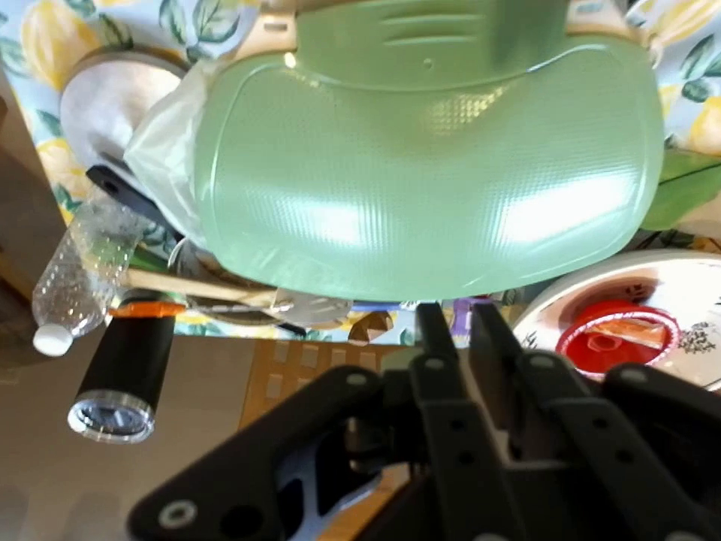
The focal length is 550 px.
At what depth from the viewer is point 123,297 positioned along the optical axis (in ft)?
2.181

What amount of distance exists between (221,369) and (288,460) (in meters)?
1.638

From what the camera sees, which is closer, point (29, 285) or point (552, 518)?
point (552, 518)

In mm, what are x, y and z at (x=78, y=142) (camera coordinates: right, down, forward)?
(-272, -124, 533)

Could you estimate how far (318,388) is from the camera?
11.6cm

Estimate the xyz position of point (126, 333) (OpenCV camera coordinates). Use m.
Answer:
(-0.280, 0.076, 0.660)

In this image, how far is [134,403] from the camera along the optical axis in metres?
0.610

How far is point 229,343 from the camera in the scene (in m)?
1.721

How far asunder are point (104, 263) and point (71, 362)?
130.6cm

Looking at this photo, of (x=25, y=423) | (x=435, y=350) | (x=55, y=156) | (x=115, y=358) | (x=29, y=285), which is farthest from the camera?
(x=25, y=423)

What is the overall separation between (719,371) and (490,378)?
0.742 metres

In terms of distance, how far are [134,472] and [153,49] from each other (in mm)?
1260

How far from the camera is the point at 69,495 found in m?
1.390

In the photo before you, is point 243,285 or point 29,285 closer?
point 243,285

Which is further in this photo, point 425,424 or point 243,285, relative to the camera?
point 243,285

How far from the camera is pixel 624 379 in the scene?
118 mm

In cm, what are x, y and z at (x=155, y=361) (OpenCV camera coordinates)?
(-24.6, 10.9, 66.3)

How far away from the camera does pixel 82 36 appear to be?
47.8 cm

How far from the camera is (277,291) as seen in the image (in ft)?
1.993

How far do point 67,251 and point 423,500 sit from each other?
0.536m

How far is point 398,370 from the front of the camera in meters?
0.134

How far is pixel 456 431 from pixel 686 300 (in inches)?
28.43

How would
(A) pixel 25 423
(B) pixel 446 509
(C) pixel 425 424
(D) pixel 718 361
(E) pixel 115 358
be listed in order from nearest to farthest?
(B) pixel 446 509 → (C) pixel 425 424 → (E) pixel 115 358 → (D) pixel 718 361 → (A) pixel 25 423
